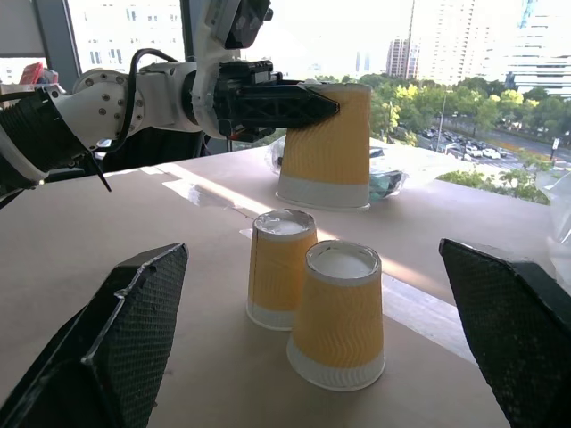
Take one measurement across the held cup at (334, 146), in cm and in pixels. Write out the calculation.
Actual span ≈ 6.4 cm
Edges: (285, 145), (370, 147)
Span in the image = √((370 − 285)² + (147 − 145)²) = 85 px
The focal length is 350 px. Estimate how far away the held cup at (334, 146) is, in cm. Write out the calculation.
Distance from the camera = focal length × actual span ÷ span in the image = 350 × 6.4 ÷ 85 = 26.4 cm
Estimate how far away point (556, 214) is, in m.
0.373
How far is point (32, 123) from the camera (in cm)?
26.9
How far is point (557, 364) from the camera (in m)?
0.060
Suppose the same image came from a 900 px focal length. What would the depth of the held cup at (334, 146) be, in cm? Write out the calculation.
Distance from the camera = focal length × actual span ÷ span in the image = 900 × 6.4 ÷ 85 = 67.8 cm
